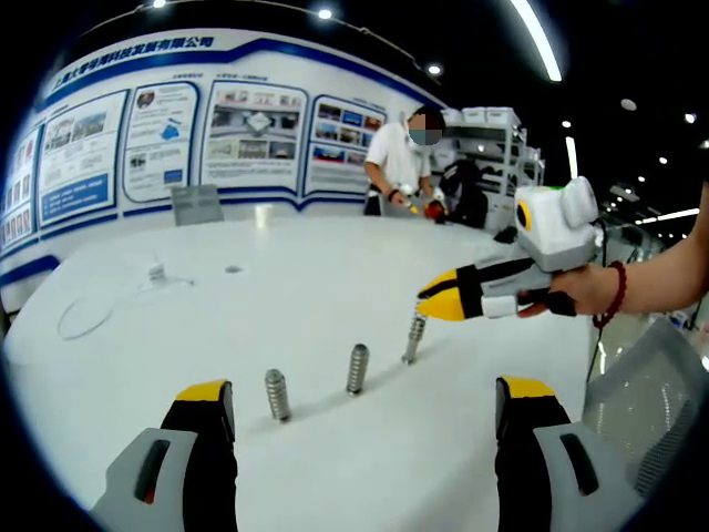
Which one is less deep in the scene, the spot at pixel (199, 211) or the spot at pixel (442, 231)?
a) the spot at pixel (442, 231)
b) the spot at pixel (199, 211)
a)

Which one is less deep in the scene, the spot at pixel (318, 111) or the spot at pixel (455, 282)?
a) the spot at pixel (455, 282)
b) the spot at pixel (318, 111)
a)

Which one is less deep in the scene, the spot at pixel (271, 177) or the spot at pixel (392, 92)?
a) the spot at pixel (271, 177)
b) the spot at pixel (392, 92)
a)

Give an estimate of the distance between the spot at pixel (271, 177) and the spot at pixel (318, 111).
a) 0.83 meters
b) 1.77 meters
a)

